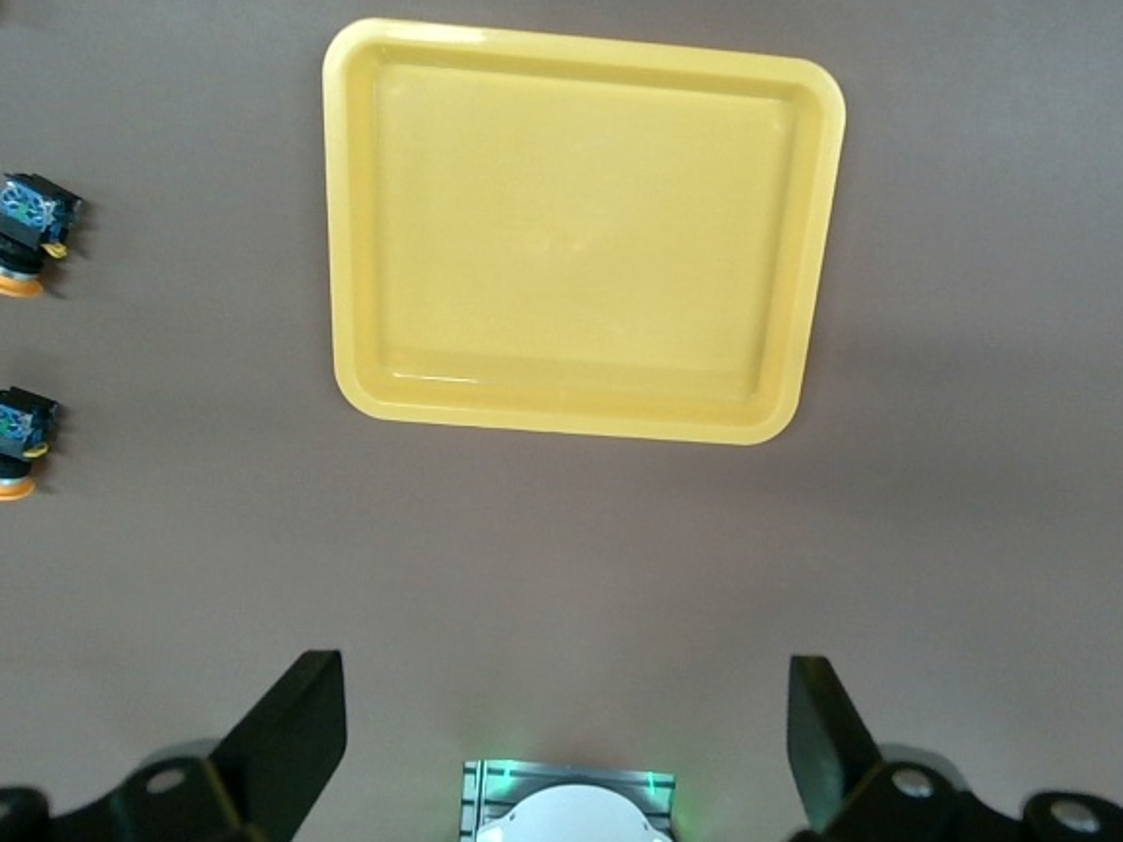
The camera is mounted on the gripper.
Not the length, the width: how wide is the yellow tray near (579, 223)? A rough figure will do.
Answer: Something like 33 cm.
